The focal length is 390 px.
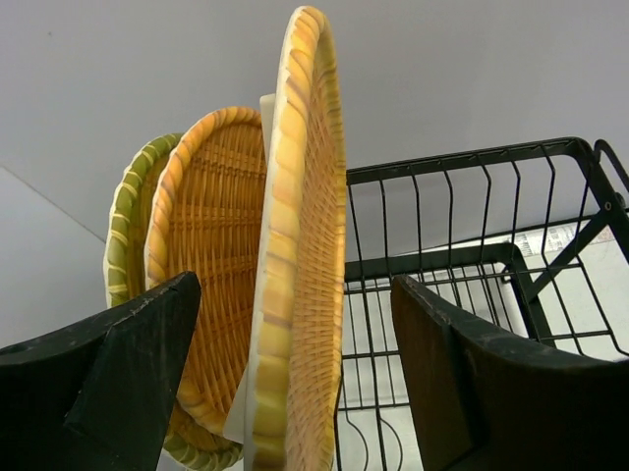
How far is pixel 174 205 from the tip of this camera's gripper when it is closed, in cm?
5.8

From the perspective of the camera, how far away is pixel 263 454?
0.304 feet

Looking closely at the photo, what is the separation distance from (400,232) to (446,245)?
0.072 metres

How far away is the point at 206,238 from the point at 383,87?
0.187 meters

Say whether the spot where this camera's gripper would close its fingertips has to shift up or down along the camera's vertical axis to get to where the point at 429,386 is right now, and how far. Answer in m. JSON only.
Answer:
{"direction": "down", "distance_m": 0.023}

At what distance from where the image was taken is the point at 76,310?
0.344 m

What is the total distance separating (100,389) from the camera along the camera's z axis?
0.269 feet

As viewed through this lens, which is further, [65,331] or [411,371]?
[411,371]

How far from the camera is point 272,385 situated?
9.4cm

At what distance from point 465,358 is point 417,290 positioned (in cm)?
4.3

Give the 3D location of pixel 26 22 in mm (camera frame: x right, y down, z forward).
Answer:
(-158, -123, 215)

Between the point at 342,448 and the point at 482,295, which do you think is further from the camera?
the point at 482,295

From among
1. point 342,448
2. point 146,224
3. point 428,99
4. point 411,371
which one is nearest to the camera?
point 411,371

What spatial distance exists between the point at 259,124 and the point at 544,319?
1.160 ft

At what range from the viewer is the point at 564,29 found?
0.263 metres

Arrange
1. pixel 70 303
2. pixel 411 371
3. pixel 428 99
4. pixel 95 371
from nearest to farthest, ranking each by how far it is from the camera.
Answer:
pixel 95 371 < pixel 411 371 < pixel 428 99 < pixel 70 303

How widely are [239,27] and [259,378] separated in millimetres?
220

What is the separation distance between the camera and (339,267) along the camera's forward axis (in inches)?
10.22

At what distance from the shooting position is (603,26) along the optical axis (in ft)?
0.867

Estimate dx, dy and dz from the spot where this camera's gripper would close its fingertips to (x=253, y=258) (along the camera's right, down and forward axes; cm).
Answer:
(-2.6, -0.6, 7.5)

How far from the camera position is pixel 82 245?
14.44 inches

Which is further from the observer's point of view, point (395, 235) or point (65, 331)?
point (395, 235)

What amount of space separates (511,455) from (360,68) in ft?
0.852

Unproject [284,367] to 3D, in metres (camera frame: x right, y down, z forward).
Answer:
(-0.006, 0.032, 0.095)

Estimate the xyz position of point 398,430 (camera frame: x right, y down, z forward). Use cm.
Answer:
(9.7, 20.3, 40.7)

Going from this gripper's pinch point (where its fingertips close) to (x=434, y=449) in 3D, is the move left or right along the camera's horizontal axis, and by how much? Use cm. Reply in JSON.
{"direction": "right", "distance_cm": 3.8}

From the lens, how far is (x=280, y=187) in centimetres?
10.1
